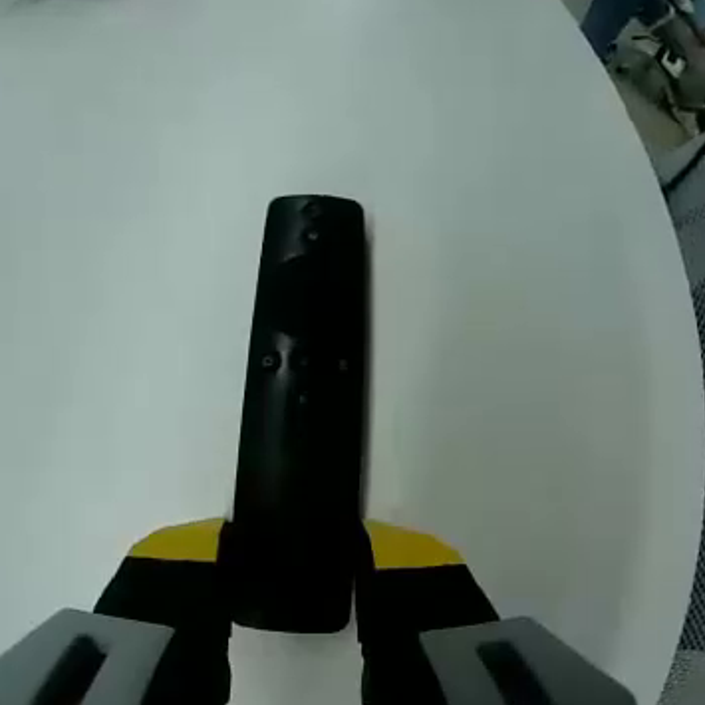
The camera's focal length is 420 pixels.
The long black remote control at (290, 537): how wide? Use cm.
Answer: 3.6cm
